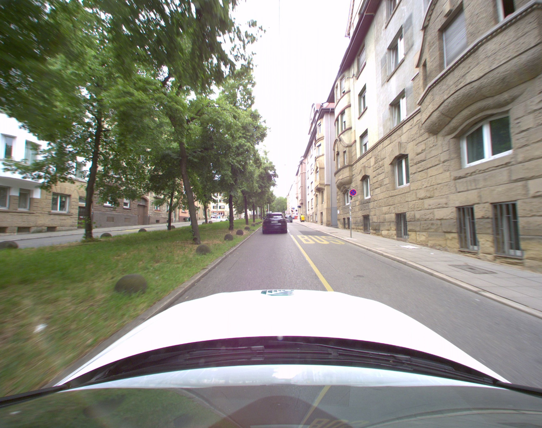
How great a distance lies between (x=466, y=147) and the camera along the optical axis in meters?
7.25

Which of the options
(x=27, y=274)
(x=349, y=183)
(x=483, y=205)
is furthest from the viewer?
(x=349, y=183)

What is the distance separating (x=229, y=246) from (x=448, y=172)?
29.7ft

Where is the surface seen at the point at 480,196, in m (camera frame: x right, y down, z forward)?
(6.40, -0.50, 6.32)

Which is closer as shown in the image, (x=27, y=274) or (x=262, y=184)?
(x=27, y=274)

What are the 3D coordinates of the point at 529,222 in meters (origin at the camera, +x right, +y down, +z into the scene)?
(6.38, 0.23, 5.07)

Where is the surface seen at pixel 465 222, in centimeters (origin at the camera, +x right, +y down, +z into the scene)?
(653, 33, 694)

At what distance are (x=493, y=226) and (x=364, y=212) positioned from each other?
338 inches

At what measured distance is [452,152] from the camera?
24.2ft

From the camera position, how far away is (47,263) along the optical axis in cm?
480

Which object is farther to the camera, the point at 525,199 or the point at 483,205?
the point at 483,205

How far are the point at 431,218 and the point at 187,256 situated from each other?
9462 mm

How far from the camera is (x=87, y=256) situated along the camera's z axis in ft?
18.2

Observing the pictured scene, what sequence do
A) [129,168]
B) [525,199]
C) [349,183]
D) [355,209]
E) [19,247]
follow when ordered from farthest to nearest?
[349,183] > [355,209] > [129,168] > [19,247] > [525,199]

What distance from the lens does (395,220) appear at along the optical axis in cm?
1091

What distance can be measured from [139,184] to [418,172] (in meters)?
14.7

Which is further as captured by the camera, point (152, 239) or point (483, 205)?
point (152, 239)

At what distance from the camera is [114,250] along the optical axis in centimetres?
659

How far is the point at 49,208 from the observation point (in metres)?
16.5

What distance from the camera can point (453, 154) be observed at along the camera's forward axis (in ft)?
24.1

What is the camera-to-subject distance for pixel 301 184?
164ft

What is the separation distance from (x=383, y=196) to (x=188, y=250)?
10956mm

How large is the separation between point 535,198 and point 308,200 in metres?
36.0
